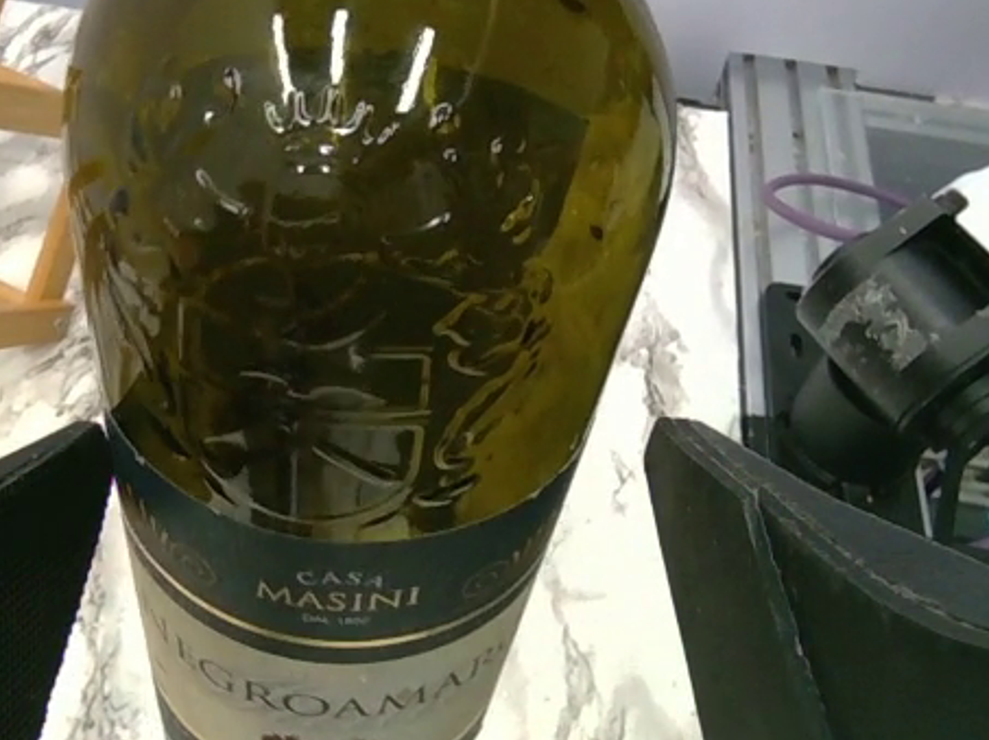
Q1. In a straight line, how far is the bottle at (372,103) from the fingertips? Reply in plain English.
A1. The gap from the gripper tips to the bottle at (372,103) is around 76 millimeters.

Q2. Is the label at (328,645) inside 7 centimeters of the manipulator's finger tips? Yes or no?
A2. yes

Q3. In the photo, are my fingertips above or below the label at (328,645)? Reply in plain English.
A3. The fingertips appear above the label at (328,645) in the photo.

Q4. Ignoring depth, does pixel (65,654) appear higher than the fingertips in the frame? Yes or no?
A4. No.

